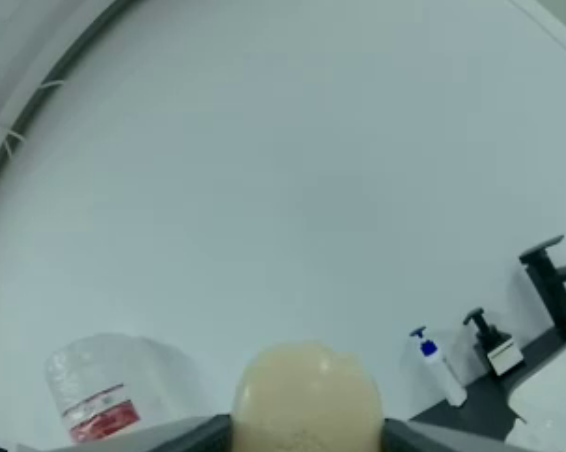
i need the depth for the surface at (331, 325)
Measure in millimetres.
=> The camera is 575 millimetres from the surface at (331, 325).
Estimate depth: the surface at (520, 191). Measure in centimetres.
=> About 50.6 centimetres.
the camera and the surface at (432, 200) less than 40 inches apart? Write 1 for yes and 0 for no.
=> 1
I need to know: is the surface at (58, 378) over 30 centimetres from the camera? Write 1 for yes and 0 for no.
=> 1
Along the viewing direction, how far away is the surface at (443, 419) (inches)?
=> I'd estimate 15.1 inches.
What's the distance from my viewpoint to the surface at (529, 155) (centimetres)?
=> Approximately 51.4 centimetres.
